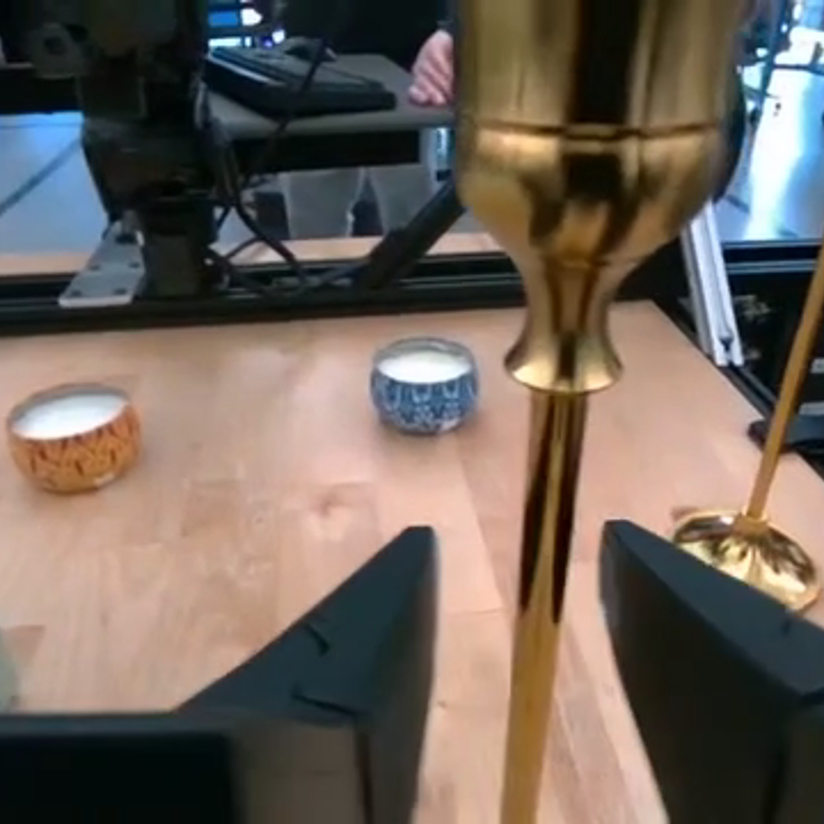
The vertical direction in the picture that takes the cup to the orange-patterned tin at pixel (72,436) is down.
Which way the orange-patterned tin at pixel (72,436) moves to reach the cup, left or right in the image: right.
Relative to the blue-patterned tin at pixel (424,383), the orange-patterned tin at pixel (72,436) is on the left in the image.
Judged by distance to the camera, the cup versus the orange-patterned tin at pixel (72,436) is closer.
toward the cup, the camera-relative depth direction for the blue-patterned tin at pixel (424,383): closer
